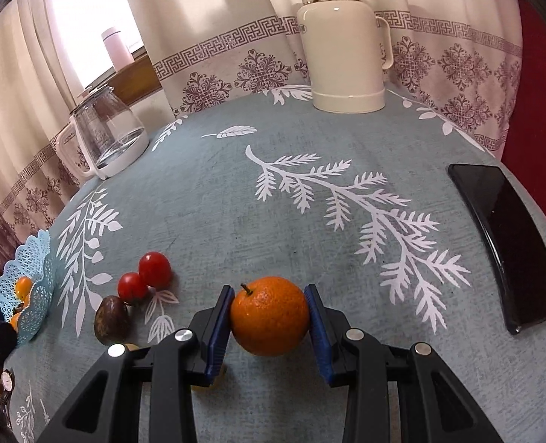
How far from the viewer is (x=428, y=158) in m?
0.20

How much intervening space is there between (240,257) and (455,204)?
185 millimetres

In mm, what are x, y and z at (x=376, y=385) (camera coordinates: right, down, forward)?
(29, 46, 48)

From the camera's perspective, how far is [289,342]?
3.61 inches

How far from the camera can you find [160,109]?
1.853 feet

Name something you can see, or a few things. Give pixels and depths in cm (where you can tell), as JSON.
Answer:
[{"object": "cream thermos", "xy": [346, 52], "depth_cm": 24.7}, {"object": "black phone", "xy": [504, 243]}, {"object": "teal tablecloth", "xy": [309, 217], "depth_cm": 18.0}, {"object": "dark brown fruit", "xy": [112, 319], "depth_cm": 13.2}, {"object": "glass kettle", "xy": [108, 134]}, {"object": "orange", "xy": [269, 315], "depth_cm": 9.0}]

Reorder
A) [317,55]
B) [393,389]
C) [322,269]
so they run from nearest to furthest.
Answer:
[393,389] < [322,269] < [317,55]

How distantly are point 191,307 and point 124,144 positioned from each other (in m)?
0.44

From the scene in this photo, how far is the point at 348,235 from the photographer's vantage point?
160 millimetres

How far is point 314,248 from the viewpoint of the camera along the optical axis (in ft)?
0.52

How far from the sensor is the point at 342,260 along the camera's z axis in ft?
0.48

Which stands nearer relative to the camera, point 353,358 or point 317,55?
point 353,358

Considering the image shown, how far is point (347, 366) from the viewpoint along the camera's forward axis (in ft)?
0.20

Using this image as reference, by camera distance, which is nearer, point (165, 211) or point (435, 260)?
point (435, 260)

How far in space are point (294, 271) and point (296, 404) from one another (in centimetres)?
8.5

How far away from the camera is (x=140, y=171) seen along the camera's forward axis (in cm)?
34.9

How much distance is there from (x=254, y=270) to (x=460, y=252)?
152 millimetres

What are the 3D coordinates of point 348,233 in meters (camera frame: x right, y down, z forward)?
(0.055, 0.008, 0.162)
